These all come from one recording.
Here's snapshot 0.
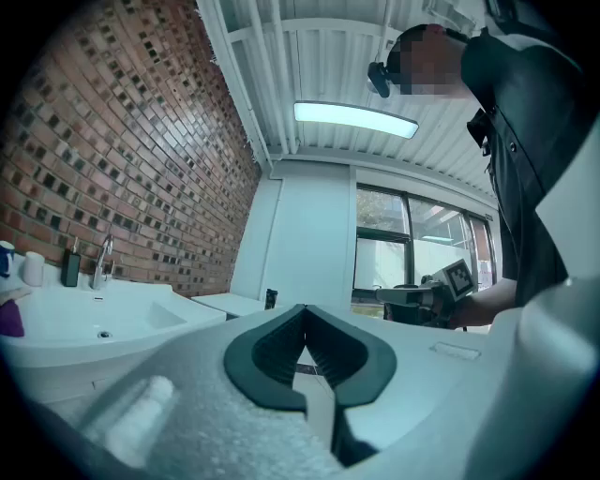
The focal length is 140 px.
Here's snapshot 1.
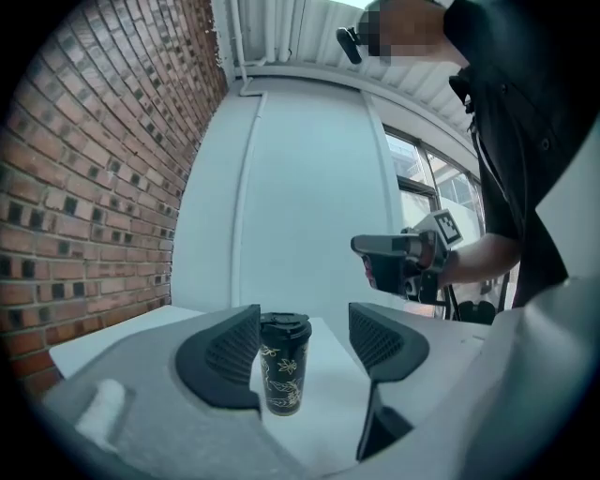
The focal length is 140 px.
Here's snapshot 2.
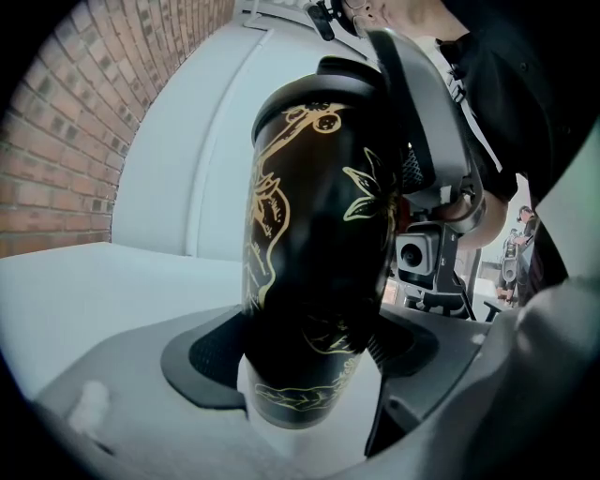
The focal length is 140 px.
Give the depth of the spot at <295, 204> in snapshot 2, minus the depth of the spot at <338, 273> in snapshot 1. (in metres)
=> -0.65
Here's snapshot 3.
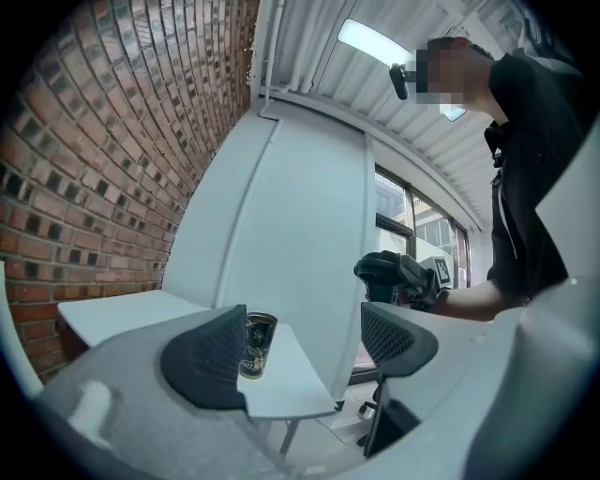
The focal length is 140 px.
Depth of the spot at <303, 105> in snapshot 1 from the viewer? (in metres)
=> 0.88
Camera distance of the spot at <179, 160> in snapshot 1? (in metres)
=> 0.59
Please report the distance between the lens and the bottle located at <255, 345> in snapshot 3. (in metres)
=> 0.28
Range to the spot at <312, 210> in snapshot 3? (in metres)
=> 0.98
